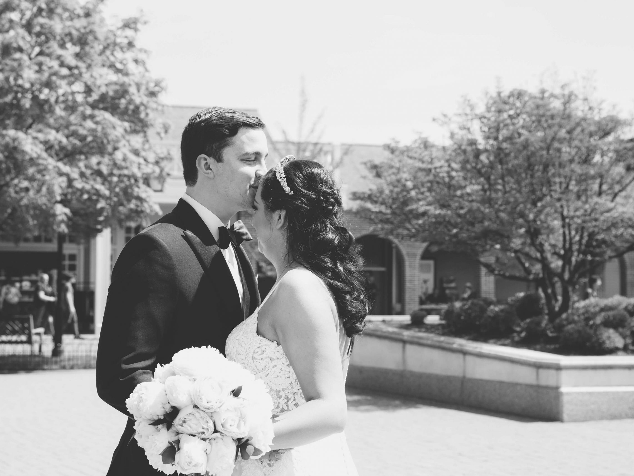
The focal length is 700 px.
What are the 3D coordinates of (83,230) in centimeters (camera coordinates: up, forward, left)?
(15, 1414, 475)

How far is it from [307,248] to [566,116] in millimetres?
9222

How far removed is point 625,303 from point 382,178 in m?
4.76

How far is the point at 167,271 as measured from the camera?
2258 millimetres

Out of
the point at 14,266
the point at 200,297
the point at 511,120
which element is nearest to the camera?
the point at 200,297

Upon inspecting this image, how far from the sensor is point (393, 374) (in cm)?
1151

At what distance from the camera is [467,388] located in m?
10.2

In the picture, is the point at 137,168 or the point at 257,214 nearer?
the point at 257,214

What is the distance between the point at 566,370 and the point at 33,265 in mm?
20877

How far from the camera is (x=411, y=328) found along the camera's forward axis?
13326 mm

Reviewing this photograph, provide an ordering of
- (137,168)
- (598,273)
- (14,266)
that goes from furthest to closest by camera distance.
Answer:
(598,273), (14,266), (137,168)

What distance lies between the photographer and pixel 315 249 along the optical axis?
240 cm

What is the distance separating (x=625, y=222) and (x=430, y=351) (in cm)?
358

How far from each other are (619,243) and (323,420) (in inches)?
414

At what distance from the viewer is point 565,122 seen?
1052 centimetres

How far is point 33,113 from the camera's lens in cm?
1164

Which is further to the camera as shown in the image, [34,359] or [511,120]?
[34,359]

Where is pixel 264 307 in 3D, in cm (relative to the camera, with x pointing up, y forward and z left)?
(-23, 235, 18)

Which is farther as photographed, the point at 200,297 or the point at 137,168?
the point at 137,168

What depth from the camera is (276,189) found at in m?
2.44

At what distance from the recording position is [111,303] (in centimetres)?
221

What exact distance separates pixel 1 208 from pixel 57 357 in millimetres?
4481

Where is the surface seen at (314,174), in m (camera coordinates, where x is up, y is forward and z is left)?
(0.22, 2.46, 0.01)
